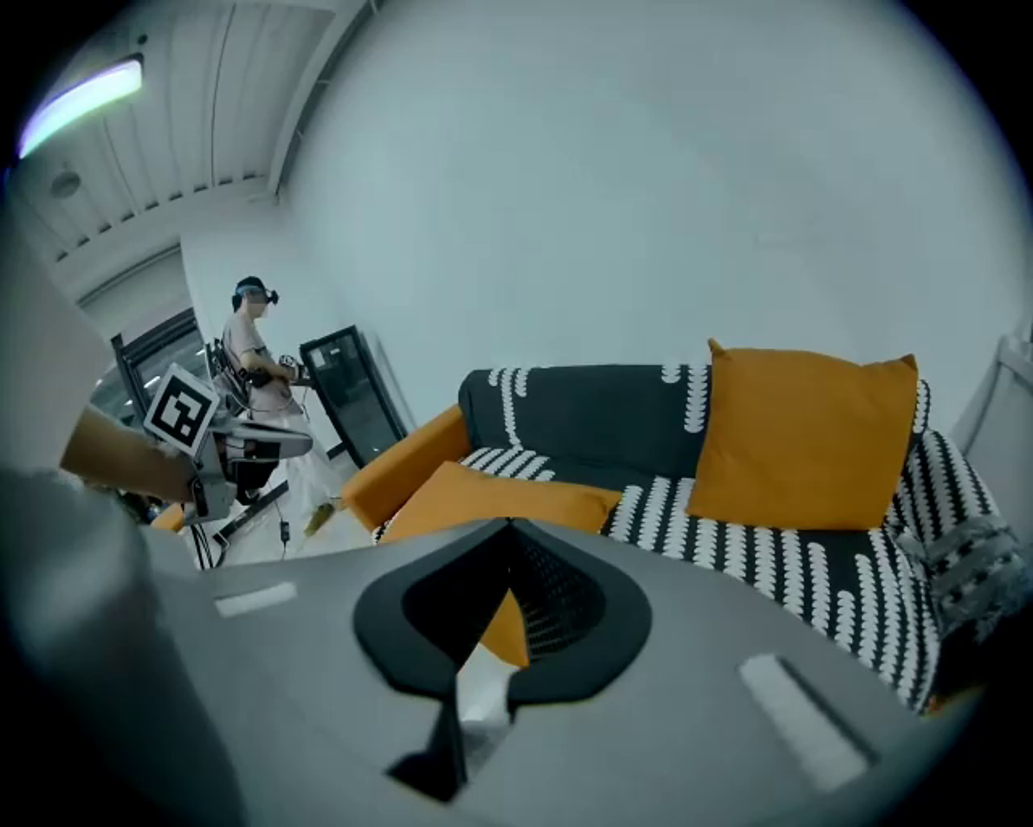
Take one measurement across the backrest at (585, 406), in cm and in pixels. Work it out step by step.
Actual size ≈ 29.5 cm
Opposite edges: (585, 367), (585, 461)
Size in the image = 461 - 367 = 94 px
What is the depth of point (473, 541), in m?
0.089
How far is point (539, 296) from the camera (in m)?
0.718
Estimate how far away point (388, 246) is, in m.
0.984
